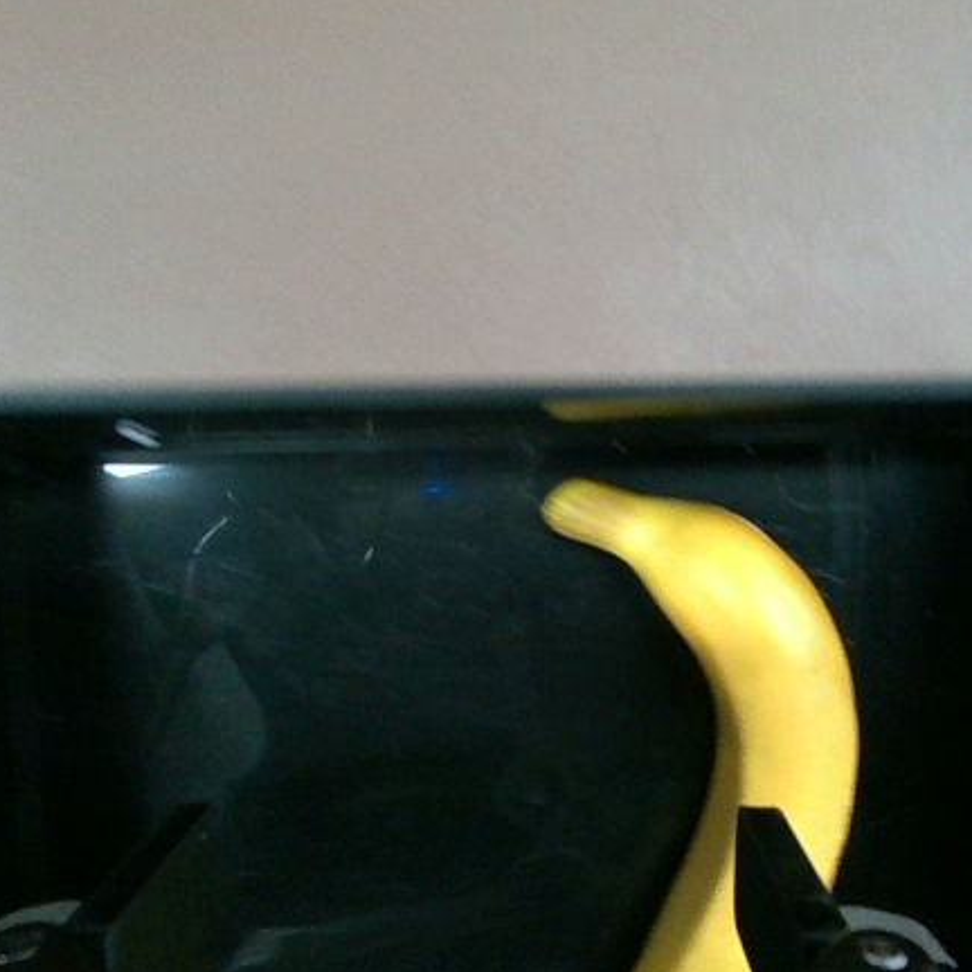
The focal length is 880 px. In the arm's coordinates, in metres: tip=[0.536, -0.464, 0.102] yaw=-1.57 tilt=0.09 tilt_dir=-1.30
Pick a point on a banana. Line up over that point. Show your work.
Banana: at (759, 628)
Where the gripper would land: (471, 708)
Gap right in the picture ≈ 0.078 m
Gap up in the picture ≈ 0.028 m
Picture right, in the arm's axes = (cos(yaw), sin(yaw)) = (cos(-1.57), sin(-1.57)) = (0.001, -1.000)
Picture up, in the arm's axes = (-sin(yaw), cos(yaw)) = (1.000, 0.001)
Move = gap right × picture right + gap up × picture up = 0.078 × (0.001, -1.000) + 0.028 × (1.000, 0.001) = (0.028, -0.078) m
Goal = tip + move = (0.536, -0.464) + (0.028, -0.078) = (0.564, -0.542) m
Length of the move = √(0.028² + (-0.078)²) = 0.083 m
Already lined up (within 0.02 m)? 0.083 ≥ 0.02, so no
